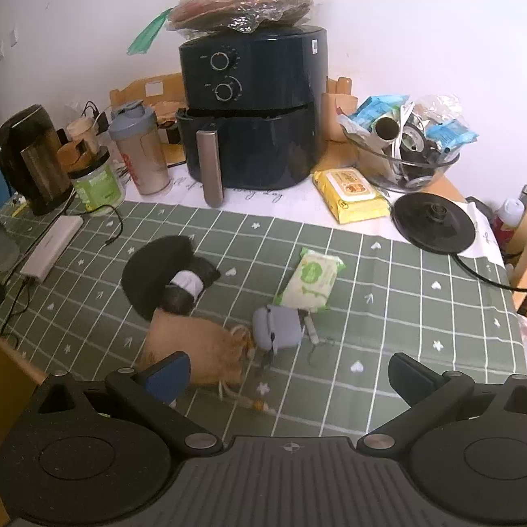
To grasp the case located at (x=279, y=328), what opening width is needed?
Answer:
57 mm
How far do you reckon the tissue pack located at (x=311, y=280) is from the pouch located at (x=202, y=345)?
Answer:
153 mm
